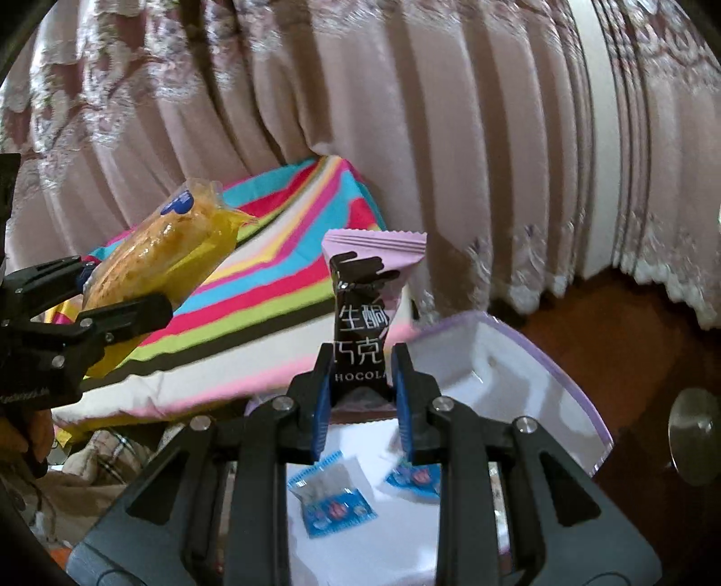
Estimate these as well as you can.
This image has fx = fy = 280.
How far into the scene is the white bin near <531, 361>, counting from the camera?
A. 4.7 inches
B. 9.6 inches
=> B
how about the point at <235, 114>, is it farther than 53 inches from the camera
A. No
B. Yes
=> A
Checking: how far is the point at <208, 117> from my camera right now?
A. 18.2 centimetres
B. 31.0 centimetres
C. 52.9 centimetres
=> C
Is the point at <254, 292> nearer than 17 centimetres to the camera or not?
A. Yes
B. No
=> B
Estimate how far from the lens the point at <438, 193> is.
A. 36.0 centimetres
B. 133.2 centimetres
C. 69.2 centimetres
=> C
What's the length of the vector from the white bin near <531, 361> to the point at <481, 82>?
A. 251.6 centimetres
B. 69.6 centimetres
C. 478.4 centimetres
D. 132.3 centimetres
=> B
